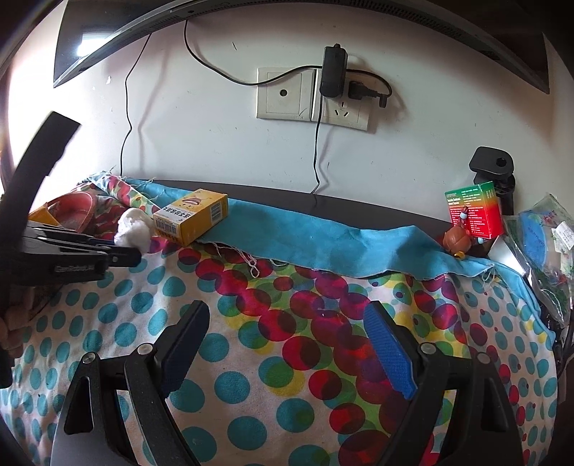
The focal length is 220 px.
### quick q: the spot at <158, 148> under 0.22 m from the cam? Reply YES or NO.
NO

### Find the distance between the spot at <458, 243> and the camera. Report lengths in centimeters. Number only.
23

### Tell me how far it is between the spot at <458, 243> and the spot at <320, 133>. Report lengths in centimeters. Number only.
25

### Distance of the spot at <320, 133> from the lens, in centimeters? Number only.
30

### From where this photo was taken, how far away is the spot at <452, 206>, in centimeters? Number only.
28

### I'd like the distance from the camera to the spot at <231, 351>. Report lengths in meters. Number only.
0.14

